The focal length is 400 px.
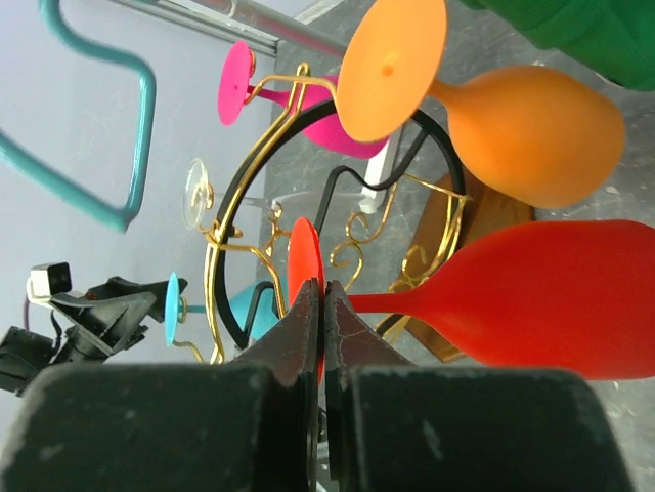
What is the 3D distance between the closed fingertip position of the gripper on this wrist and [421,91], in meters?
0.093

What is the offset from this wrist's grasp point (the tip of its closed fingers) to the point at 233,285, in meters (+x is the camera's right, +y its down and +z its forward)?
(-0.228, 0.077, 0.835)

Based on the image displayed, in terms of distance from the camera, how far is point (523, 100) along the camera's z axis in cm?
21.8

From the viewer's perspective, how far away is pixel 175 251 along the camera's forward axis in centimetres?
90.5

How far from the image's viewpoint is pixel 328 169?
0.700 m

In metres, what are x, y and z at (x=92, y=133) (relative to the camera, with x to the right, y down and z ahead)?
(-0.470, -0.227, 0.792)

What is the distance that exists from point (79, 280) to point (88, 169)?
225 mm

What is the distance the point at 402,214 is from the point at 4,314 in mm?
753

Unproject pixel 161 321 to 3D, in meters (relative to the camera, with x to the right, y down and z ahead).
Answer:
(-0.239, 0.106, 0.573)

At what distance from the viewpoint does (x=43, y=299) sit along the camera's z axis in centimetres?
49.6

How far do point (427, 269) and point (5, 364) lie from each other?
51.9 cm

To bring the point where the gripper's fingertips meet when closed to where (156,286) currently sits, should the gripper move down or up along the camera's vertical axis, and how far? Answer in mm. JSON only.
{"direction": "down", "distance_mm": 39}

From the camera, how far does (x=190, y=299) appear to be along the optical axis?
93.7cm

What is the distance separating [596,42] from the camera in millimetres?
196

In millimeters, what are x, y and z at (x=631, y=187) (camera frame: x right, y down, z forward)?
(248, -49, 322)

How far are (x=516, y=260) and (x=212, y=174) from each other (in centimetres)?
85.7

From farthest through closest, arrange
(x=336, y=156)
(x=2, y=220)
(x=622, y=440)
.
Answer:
(x=2, y=220) → (x=336, y=156) → (x=622, y=440)

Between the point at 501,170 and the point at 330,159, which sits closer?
the point at 501,170

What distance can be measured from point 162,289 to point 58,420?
578 millimetres

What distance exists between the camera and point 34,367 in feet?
1.604

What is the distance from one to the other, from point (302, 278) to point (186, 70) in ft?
2.860

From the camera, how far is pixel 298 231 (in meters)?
0.172

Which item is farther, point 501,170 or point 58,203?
point 58,203

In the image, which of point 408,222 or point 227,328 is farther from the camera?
point 408,222

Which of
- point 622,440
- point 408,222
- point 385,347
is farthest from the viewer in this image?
point 408,222

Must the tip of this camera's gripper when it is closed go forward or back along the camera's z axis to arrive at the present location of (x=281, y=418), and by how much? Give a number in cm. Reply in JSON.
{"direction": "back", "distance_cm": 10.6}

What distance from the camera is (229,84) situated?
373 millimetres
